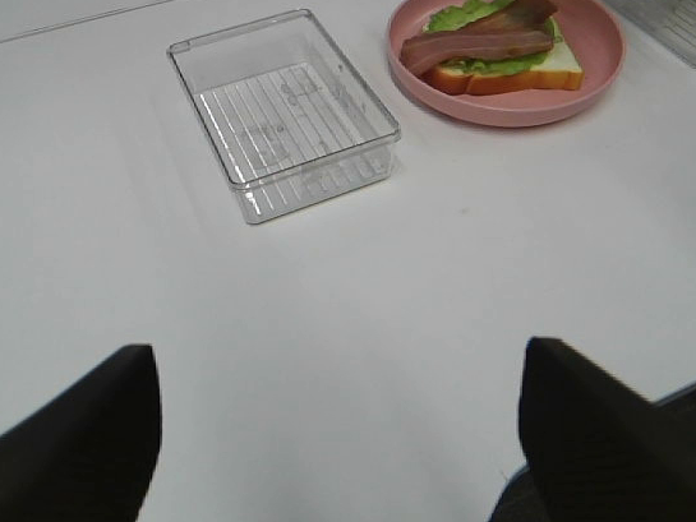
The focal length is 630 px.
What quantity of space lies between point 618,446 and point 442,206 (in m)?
0.40

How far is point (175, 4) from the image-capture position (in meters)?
0.66

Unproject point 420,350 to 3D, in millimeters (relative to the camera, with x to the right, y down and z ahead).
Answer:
(46, 57, 406)

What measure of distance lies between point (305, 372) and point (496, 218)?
184mm

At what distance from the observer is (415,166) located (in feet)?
1.66

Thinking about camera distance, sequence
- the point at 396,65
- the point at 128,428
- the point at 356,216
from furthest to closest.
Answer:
the point at 396,65, the point at 356,216, the point at 128,428

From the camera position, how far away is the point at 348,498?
0.35 metres

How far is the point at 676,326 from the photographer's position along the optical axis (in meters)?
0.41

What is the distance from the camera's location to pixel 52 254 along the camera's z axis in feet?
1.50

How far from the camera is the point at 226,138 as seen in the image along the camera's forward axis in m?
0.53

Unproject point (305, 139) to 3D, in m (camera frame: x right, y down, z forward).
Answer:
(-0.036, -0.103, 0.527)

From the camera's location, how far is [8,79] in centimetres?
58.5

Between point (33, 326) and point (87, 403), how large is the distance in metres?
0.37

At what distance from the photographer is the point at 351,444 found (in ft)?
1.22

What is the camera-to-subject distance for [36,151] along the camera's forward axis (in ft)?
1.72

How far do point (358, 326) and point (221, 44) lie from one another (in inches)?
11.48

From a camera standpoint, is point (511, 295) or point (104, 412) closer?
point (104, 412)

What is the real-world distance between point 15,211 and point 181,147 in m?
0.14

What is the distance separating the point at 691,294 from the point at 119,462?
0.42 meters

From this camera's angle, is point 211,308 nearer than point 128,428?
No

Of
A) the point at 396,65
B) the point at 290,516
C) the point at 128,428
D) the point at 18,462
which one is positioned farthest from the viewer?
the point at 396,65

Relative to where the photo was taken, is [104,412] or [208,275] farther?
[208,275]

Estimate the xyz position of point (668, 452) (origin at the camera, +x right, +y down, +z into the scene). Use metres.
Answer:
(0.040, 0.024, 0.081)
